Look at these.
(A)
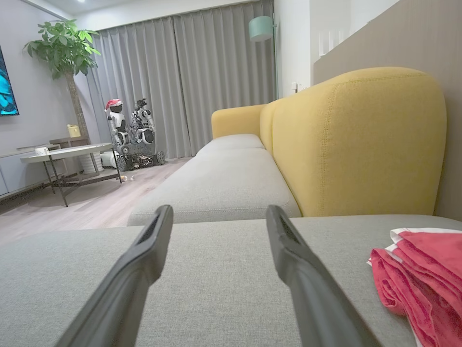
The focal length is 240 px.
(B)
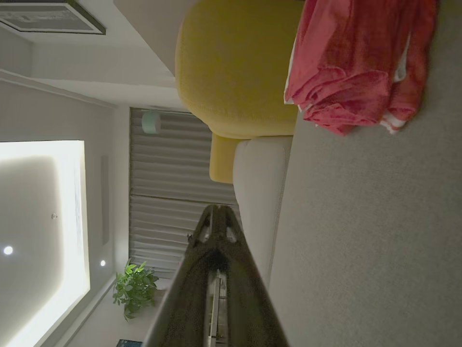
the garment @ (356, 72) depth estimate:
0.19 meters
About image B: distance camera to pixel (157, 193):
3.99 meters
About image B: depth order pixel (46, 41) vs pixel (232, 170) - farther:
Pixel (232, 170)
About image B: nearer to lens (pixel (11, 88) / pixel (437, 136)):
Pixel (437, 136)
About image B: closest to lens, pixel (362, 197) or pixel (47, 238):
Pixel (362, 197)
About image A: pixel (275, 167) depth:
1.16 meters
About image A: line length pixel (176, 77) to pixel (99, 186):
2.06 meters
